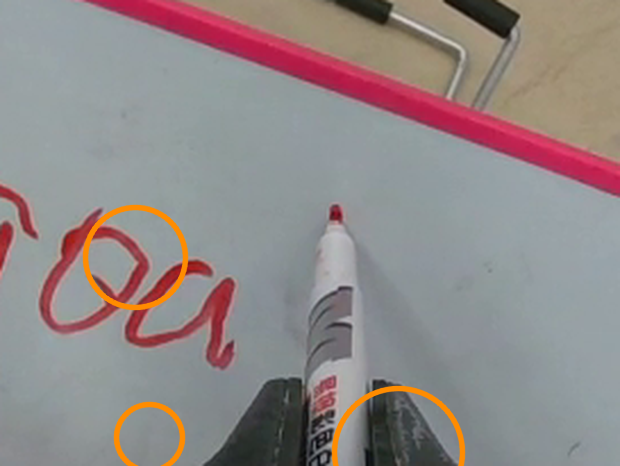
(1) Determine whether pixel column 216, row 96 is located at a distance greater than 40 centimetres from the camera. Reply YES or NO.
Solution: NO
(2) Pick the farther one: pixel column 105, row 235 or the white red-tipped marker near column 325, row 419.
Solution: Pixel column 105, row 235
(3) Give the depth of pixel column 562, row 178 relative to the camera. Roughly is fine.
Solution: Roughly 19 centimetres
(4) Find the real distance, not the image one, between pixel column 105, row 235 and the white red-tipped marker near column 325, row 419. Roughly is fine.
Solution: Roughly 9 centimetres
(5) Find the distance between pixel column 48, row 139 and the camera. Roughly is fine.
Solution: Roughly 19 centimetres
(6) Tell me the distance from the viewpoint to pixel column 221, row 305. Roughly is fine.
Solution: Roughly 21 centimetres
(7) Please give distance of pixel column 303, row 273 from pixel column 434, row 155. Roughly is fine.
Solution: Roughly 4 centimetres
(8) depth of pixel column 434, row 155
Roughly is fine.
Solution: Roughly 19 centimetres
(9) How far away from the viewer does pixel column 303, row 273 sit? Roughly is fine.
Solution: Roughly 20 centimetres
